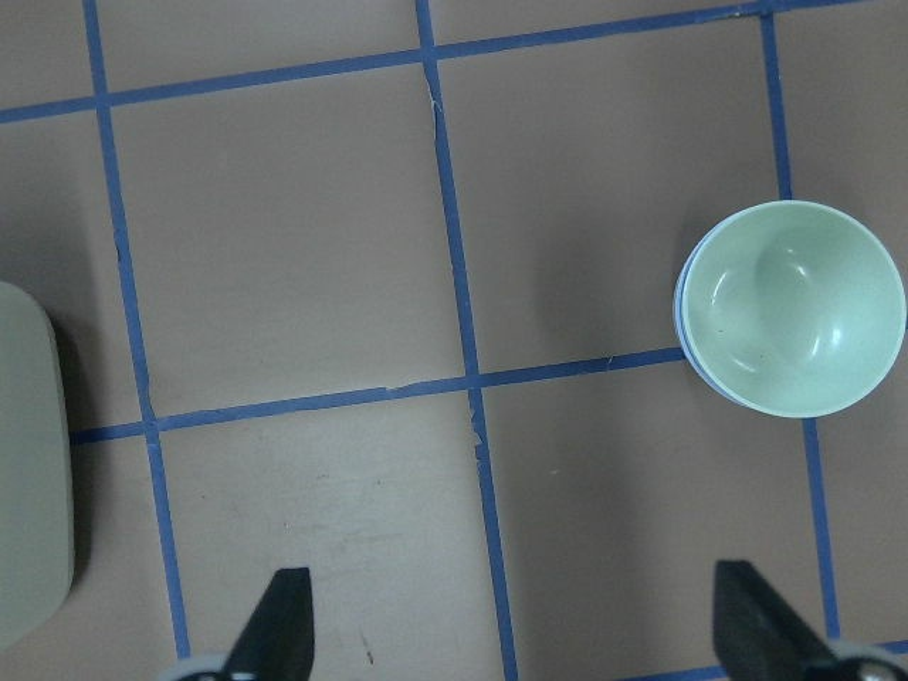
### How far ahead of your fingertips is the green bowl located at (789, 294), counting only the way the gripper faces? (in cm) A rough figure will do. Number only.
31

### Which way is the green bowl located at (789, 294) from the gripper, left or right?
right

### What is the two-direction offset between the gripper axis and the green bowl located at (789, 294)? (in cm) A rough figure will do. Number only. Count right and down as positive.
22, -6

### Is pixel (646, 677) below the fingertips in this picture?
yes

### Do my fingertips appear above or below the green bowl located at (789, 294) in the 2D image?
below

